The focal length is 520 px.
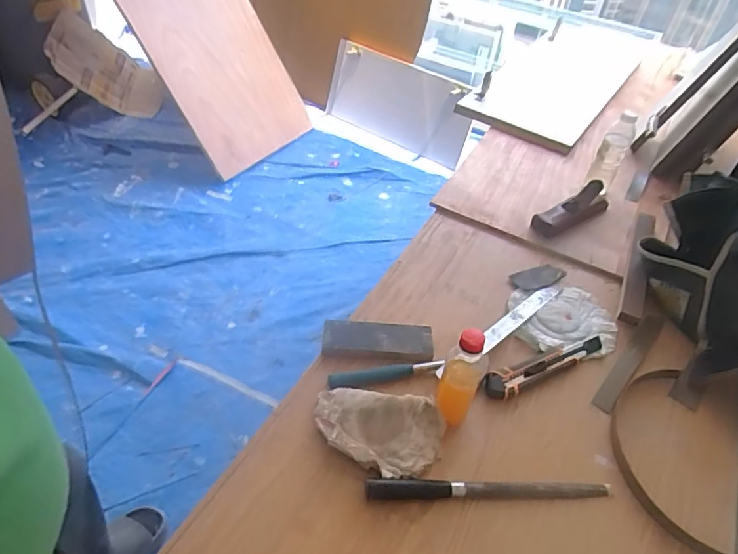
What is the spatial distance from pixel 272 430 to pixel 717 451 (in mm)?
624

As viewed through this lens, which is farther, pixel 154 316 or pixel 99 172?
pixel 99 172

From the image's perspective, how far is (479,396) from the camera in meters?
0.773

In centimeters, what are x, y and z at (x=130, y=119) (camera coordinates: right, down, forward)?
(-115.1, -76.0, 249.5)

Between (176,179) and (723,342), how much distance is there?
77.36 inches

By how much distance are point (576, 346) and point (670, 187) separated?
541mm

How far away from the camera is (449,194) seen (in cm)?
113.1

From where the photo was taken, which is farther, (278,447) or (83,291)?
(83,291)

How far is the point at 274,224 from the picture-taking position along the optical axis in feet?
6.506

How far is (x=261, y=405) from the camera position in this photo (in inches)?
55.41

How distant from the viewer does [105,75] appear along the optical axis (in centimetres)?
249.0

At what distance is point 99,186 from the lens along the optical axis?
208.6 cm

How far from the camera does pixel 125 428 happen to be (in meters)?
1.371

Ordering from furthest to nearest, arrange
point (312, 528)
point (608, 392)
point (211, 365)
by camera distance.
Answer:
point (211, 365) > point (608, 392) > point (312, 528)

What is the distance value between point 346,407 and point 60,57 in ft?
7.761

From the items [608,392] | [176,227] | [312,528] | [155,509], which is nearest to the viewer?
[312,528]

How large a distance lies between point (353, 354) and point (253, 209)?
137.9cm

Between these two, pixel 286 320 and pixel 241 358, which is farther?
pixel 286 320

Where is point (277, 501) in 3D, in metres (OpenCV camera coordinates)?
(-0.115, 0.282, 0.653)

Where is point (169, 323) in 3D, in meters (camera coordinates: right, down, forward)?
(-0.623, 0.146, 1.618)

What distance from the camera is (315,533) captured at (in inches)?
24.74

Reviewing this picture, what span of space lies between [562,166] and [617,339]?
0.510 meters

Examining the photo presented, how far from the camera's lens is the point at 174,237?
75.74 inches
